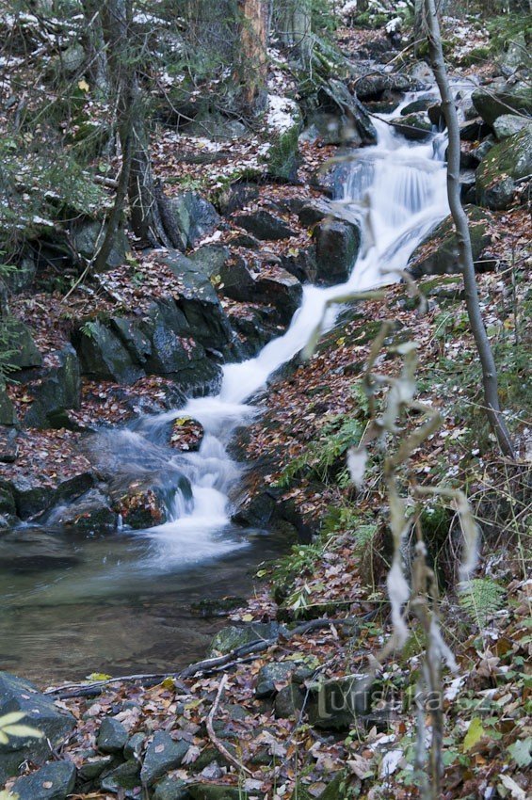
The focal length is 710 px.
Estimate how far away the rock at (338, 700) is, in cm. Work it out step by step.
Endpoints: (306, 704), (369, 704)
Actual span ≈ 32.9 cm
Span in the image = 369 − 306 = 63 px
Depth = focal length × actual span / span in the image = 710 × 32.9 / 63 = 370.8 cm
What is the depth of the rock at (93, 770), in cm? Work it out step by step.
Endpoints: (83, 781), (110, 755)
Actual span ≈ 20.5 cm
Span in the image = √((110 − 83)² + (781 − 755)²) = 37 px
Depth = focal length × actual span / span in the image = 710 × 20.5 / 37 = 393.4 cm
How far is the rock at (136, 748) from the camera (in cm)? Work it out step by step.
Endpoints: (138, 732), (131, 759)
Actual span ≈ 15.6 cm
Span in the image = √((138 − 131)² + (759 − 732)²) = 28 px
Depth = focal length × actual span / span in the image = 710 × 15.6 / 28 = 395.6 cm
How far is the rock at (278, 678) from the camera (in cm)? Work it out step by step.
Endpoints: (291, 661), (257, 698)
Actual span ≈ 30.3 cm
Span in the image = √((291 − 257)² + (698 − 661)²) = 50 px
Depth = focal length × actual span / span in the image = 710 × 30.3 / 50 = 430.3 cm
